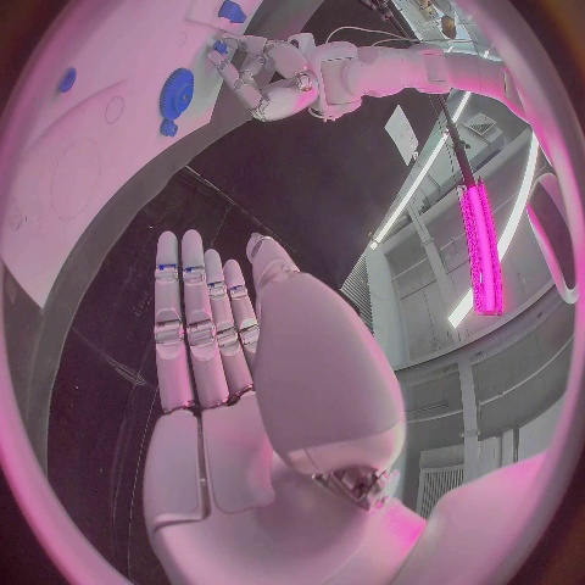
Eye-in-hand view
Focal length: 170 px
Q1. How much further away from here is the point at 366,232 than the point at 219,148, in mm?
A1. 333

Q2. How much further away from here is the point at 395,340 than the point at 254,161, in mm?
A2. 1320

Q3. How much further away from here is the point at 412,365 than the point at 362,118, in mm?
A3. 688

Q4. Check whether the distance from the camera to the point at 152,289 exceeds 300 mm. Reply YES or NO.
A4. YES

